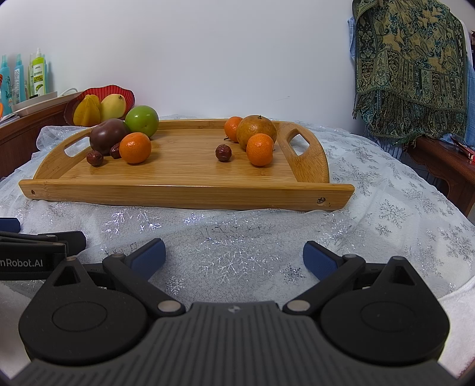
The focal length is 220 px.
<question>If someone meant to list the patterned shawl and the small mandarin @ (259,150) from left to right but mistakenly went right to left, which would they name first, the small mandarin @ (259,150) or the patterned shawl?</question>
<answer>The patterned shawl</answer>
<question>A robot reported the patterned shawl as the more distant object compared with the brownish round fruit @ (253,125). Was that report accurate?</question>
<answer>Yes</answer>
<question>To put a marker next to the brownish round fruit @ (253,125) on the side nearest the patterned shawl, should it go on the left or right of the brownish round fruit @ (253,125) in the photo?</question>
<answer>Right</answer>
